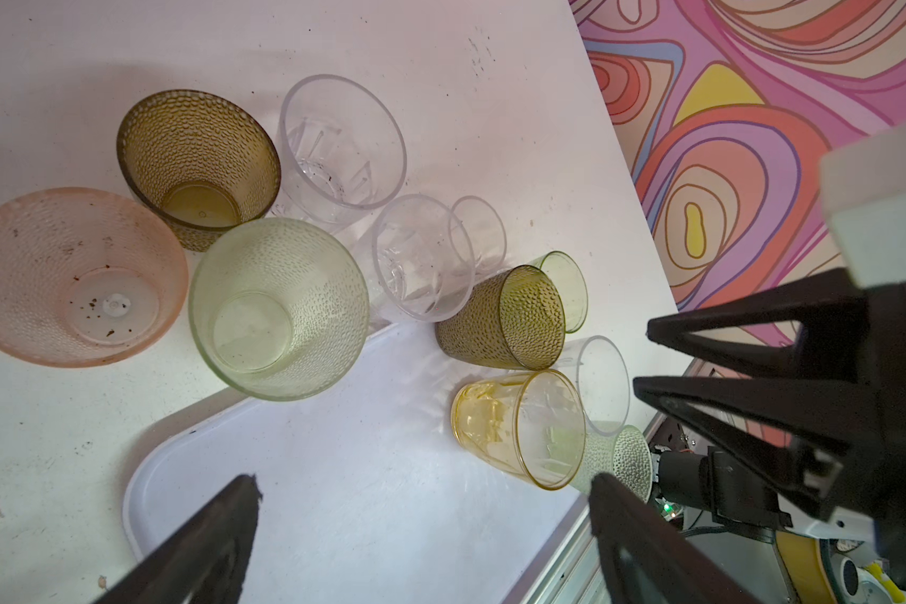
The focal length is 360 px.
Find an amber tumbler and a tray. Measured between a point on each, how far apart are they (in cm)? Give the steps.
Amber tumbler: pixel (507, 331), depth ≈ 26.2 cm
Tray: pixel (397, 529), depth ≈ 28.7 cm
Difference in the image plane ≈ 17.2 cm
Depth difference = 28.7 - 26.2 = 2.5 cm
Total distance = √(difference in the image plane² + depth difference²) = √(17.2² + 2.5²) = 17.4 cm
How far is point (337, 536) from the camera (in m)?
0.26
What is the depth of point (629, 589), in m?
0.08
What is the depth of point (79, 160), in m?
0.22
